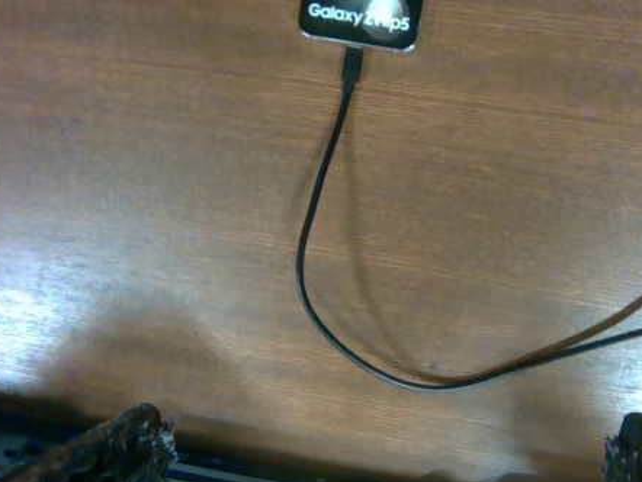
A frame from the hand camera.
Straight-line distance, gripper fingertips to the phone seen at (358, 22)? 9.8 in in a straight line.
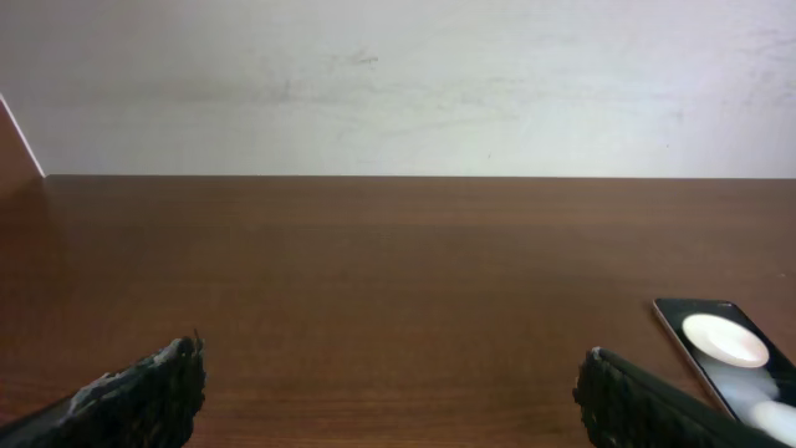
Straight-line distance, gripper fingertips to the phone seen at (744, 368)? 13.6 in in a straight line.
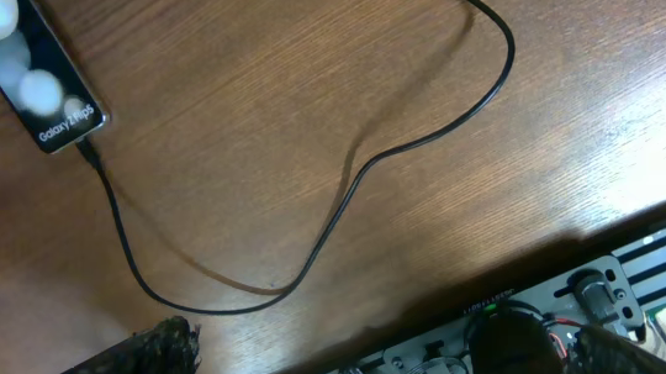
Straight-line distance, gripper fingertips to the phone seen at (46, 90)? 15.0 in in a straight line.
